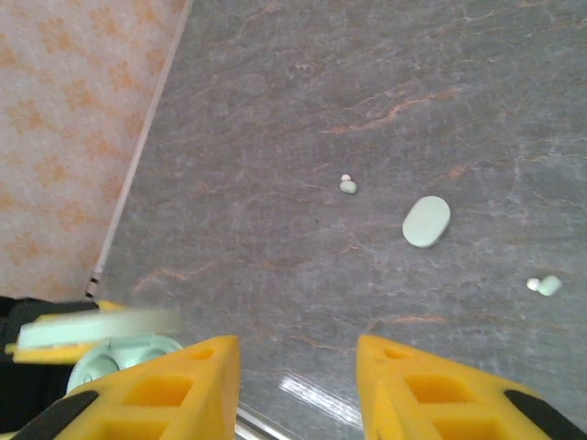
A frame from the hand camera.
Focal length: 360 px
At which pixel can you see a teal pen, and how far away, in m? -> not in this picture
